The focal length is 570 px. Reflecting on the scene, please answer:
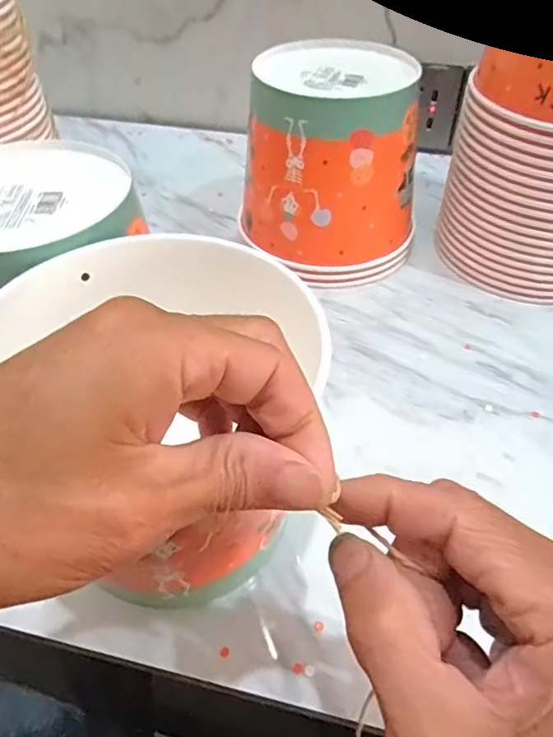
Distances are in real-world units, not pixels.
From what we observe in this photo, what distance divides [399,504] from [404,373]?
26.2 cm

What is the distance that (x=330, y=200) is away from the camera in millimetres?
448

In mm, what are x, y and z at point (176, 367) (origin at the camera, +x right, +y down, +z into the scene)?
(-26, 0, 150)

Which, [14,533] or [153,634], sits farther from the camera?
[153,634]

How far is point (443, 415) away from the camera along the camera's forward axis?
39.9 centimetres

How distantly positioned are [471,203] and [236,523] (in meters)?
0.363

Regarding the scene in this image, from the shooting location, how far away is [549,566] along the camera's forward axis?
0.507 feet

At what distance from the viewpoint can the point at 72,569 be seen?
140 mm

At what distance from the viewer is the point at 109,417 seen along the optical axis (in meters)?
0.142

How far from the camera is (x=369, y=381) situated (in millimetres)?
419

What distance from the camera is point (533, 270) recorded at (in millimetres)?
485

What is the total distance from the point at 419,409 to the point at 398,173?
18.9 cm

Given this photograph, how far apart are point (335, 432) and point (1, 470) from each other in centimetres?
27.9

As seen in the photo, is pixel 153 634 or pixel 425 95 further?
pixel 425 95

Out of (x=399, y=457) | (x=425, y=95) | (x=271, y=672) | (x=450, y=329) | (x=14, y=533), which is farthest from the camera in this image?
(x=425, y=95)

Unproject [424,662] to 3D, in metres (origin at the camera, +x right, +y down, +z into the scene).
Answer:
(0.039, 0.078, 0.153)

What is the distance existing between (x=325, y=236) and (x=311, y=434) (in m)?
0.318

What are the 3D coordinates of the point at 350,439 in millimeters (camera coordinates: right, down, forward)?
(50, 48, 387)

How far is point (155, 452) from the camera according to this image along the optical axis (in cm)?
15.7

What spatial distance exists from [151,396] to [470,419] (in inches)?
11.76

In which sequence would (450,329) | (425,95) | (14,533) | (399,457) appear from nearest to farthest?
1. (14,533)
2. (399,457)
3. (450,329)
4. (425,95)

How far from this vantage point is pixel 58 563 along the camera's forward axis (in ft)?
0.454

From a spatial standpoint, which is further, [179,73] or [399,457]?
[179,73]
